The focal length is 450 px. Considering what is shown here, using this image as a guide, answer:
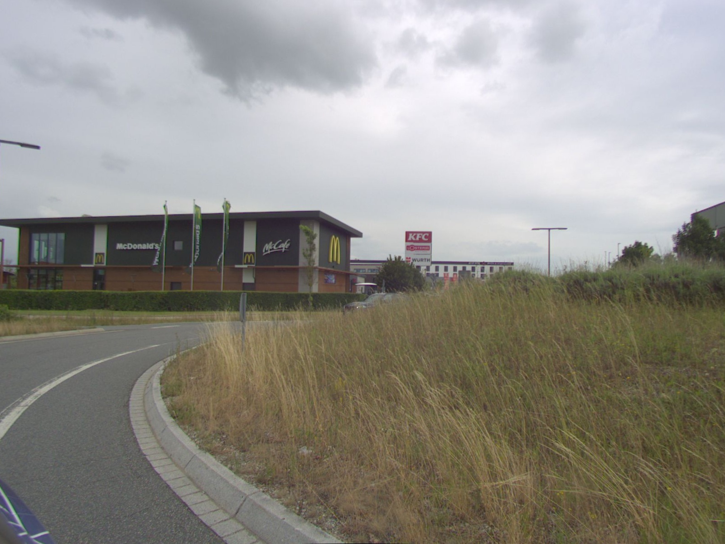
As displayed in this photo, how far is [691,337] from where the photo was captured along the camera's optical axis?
5330 mm

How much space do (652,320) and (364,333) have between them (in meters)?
5.15

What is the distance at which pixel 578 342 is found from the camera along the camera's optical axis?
19.0ft

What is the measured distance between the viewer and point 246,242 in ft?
154

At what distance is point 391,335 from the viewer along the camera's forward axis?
27.2ft

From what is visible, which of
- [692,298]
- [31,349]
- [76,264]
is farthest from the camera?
[76,264]

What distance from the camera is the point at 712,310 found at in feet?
22.6

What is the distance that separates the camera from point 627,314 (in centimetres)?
682

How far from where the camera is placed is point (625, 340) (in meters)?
5.20

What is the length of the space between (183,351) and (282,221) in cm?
3465

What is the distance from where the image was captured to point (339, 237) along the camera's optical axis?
53.5 m

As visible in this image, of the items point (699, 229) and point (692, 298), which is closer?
point (692, 298)

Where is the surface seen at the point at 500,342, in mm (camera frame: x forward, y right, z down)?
(6119, 1868, 918)

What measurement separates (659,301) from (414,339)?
164 inches

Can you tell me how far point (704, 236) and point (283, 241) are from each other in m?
38.7

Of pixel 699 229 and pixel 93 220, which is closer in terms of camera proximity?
pixel 699 229

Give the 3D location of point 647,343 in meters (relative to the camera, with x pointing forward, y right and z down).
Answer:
(5.35, 3.37, 0.82)

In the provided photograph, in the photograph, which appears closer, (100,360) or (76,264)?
(100,360)

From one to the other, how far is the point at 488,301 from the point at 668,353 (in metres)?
4.67

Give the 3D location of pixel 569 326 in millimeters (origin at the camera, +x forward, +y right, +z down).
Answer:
(6837, 3125, 797)

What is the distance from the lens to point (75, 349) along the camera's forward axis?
11981 mm

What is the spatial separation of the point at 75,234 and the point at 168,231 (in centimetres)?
1263

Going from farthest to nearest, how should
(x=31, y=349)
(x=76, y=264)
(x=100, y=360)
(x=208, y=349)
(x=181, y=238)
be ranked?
(x=76, y=264) → (x=181, y=238) → (x=31, y=349) → (x=208, y=349) → (x=100, y=360)
